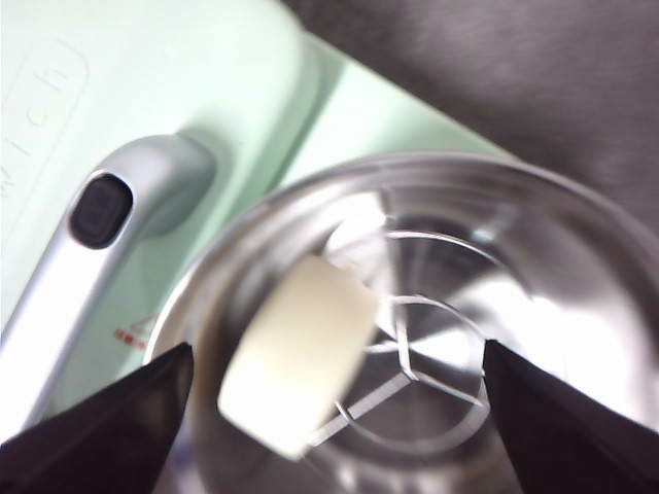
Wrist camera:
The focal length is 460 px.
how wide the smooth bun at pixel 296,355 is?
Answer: 1.4 in.
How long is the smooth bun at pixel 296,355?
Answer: 2.3 in.
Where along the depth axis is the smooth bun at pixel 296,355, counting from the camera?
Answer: 5.3 in.
